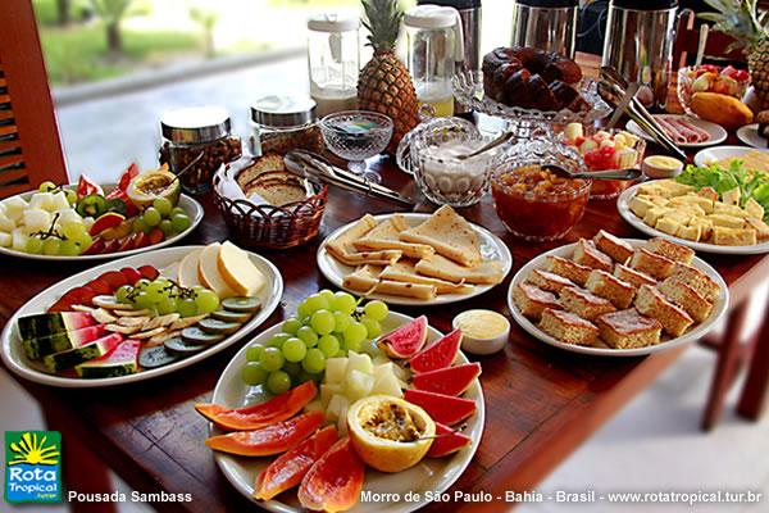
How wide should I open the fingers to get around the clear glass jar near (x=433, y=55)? 0.10m
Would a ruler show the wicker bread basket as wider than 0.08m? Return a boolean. True
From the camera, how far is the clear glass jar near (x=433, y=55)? 2.13m
